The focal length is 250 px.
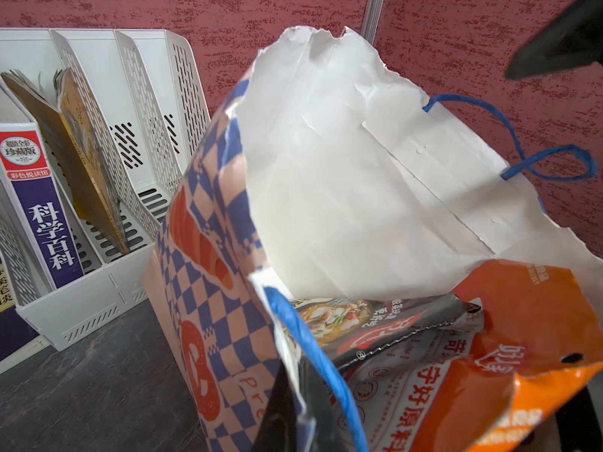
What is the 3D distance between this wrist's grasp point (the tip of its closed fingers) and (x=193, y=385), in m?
0.071

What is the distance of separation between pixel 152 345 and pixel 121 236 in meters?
0.164

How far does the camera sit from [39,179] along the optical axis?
230 millimetres

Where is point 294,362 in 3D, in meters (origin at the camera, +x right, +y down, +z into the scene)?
(-0.002, 0.038, 0.076)

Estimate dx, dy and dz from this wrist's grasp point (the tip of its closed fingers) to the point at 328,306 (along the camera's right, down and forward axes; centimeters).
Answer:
(2.9, 3.1, 17.9)

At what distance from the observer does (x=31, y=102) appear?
0.283 m

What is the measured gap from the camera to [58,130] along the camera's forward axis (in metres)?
0.281

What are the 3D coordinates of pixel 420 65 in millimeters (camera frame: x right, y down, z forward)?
(332, -418, 709)

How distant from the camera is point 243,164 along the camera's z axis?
85 mm

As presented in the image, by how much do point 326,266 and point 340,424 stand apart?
0.213 meters

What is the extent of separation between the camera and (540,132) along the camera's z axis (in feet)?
1.895

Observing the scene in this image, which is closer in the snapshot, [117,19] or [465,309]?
[465,309]

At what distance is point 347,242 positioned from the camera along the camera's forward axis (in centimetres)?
28.1

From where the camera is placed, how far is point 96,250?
382mm

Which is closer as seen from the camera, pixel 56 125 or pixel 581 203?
pixel 56 125

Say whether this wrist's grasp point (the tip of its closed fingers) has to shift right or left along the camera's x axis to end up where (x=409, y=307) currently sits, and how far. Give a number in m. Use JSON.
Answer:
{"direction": "right", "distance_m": 0.103}

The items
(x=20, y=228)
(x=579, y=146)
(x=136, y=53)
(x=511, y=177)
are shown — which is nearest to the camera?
(x=511, y=177)

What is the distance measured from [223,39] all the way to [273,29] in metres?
0.129

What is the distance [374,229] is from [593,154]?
60.6cm

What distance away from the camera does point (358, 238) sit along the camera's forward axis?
0.911ft

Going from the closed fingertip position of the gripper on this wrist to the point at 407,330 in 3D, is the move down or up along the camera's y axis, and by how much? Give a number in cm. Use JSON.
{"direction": "down", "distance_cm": 2.5}

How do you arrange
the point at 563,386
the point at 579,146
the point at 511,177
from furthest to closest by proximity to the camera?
1. the point at 579,146
2. the point at 511,177
3. the point at 563,386

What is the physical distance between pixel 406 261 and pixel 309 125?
0.164m

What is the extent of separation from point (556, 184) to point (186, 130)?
83.7 centimetres

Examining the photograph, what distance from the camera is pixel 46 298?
0.273 meters

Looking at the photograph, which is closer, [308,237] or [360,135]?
[360,135]

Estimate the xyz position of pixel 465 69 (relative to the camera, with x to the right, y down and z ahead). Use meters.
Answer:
(0.411, -0.368, 0.639)
